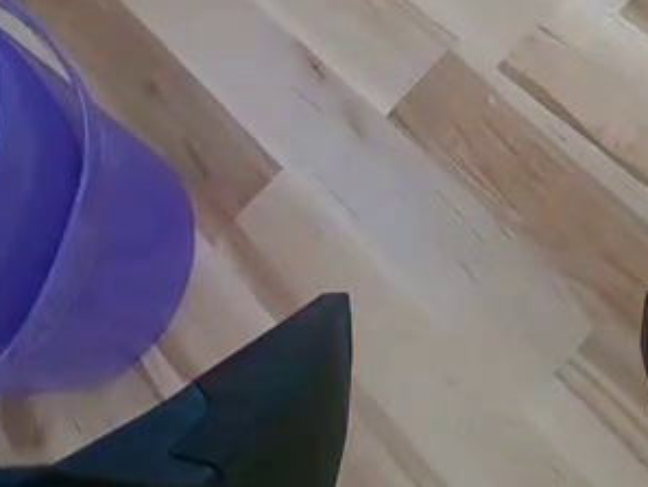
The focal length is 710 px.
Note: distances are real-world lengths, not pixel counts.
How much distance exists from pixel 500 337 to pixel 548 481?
0.050 meters

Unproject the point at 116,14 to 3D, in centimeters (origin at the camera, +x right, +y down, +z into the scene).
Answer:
(-10.0, -11.3, 36.4)

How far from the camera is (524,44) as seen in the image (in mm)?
268

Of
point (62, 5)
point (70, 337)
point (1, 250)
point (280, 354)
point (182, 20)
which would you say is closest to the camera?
point (280, 354)

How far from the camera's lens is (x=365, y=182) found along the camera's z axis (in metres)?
0.283

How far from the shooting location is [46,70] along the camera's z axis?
242mm

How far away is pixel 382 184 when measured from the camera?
28.0 cm

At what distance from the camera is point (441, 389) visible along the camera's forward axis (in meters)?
0.251

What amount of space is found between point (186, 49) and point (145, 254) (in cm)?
11.4

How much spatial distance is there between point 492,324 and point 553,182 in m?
0.056

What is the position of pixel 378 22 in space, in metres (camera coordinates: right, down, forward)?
(0.024, -0.094, 0.299)

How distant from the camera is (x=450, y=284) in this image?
258 millimetres

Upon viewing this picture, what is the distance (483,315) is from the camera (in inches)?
9.85

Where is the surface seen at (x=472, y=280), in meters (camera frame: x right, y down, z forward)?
(0.054, 0.014, 0.255)

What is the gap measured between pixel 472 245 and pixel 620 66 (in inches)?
3.44

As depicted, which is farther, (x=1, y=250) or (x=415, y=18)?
(x=415, y=18)

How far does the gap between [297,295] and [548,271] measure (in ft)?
0.320

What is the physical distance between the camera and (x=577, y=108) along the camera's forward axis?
253mm

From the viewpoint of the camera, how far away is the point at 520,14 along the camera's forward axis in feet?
0.891

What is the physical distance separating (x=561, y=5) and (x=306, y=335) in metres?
0.225

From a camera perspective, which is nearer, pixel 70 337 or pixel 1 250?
pixel 1 250

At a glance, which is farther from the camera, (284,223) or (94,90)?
(94,90)

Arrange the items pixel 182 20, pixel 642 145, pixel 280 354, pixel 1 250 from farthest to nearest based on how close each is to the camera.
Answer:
pixel 182 20, pixel 642 145, pixel 1 250, pixel 280 354
